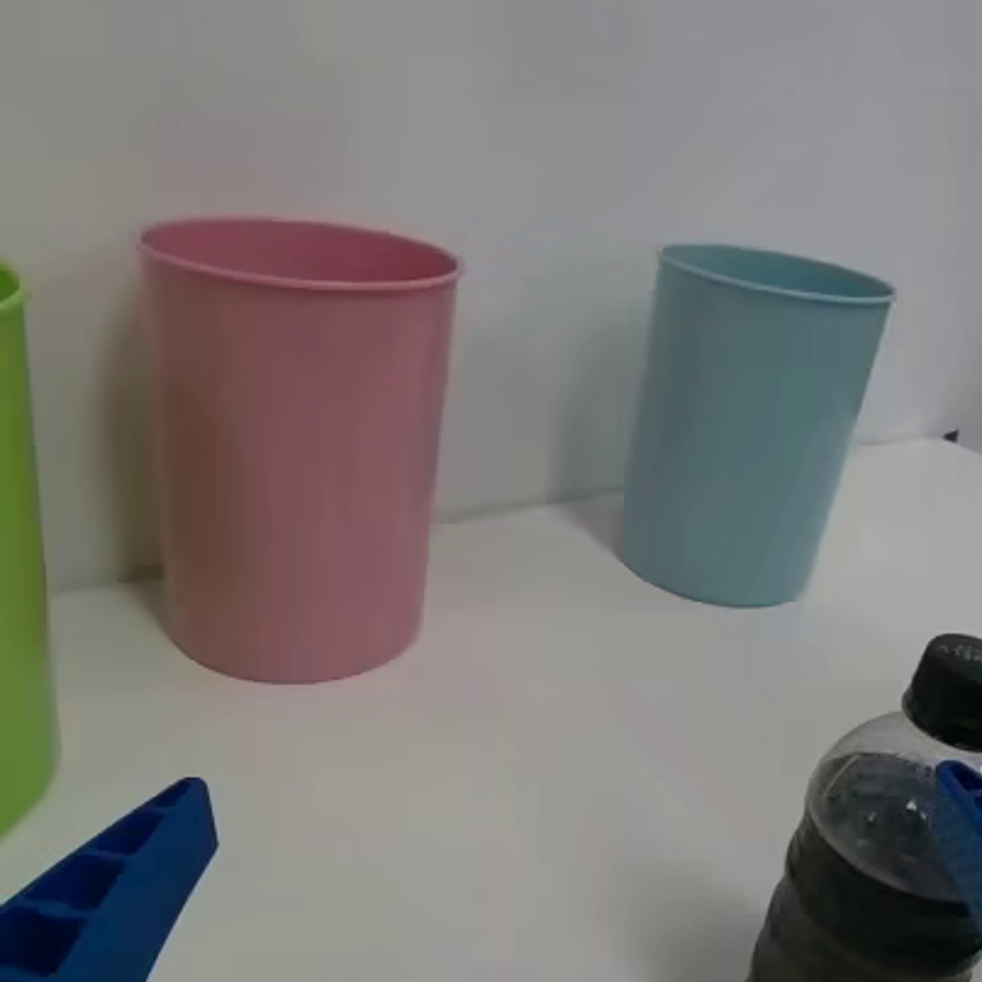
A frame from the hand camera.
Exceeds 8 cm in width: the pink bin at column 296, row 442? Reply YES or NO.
YES
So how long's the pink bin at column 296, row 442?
My estimate is 26.6 cm.
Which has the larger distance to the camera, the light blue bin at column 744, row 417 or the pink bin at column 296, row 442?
I'd go with the light blue bin.
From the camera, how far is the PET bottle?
Estimated at 29.0 cm.
